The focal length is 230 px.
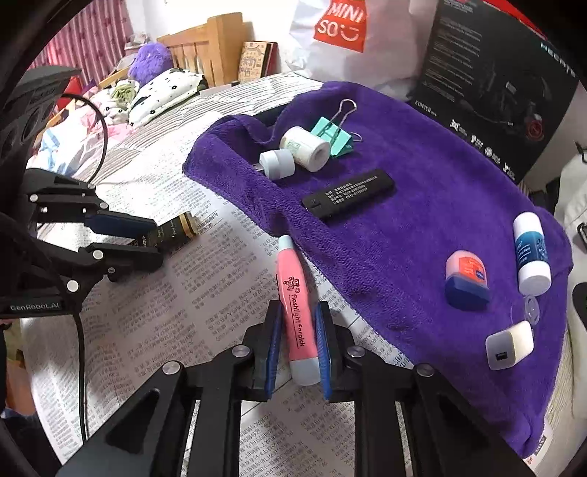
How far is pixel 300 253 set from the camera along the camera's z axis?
0.462 feet

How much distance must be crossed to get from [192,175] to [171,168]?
3.6 cm

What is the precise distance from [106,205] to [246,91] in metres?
0.273

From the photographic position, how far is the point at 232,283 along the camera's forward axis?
0.135 m

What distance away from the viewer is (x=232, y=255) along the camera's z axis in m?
0.145

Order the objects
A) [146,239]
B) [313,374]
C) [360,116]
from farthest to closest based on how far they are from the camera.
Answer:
[360,116] → [146,239] → [313,374]

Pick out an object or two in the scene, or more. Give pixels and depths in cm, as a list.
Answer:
- pink pen (296, 316): 11.2 cm

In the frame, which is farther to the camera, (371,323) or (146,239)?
(146,239)

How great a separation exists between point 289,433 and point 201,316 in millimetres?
85

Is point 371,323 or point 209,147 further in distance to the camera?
point 209,147

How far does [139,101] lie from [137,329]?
1.373 meters

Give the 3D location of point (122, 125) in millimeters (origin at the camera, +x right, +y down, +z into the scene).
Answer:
(-786, -530, 727)

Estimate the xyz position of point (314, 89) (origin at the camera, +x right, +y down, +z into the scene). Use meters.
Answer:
(0.031, -0.234, 0.298)

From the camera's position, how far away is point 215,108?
0.268 meters

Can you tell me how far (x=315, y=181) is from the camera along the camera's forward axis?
0.570 ft

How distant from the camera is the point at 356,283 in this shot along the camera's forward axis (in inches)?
3.94

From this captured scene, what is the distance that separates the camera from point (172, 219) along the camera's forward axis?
0.147m

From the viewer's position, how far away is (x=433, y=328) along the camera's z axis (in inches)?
3.26
